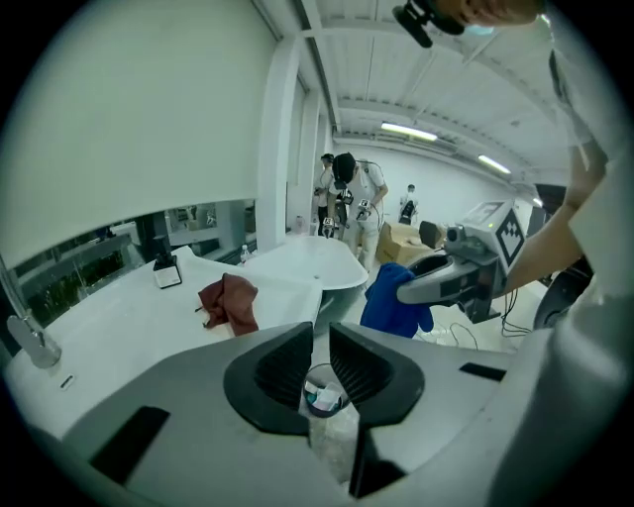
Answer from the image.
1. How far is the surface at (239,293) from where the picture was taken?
28 cm
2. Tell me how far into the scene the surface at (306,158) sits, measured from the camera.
182 cm
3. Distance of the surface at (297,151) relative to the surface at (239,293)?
202 cm
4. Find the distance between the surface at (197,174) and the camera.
56 cm
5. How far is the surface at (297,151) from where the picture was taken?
173 cm
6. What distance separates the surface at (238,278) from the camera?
31 cm
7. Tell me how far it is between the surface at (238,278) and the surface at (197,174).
65 cm
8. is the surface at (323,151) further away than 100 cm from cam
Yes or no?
Yes
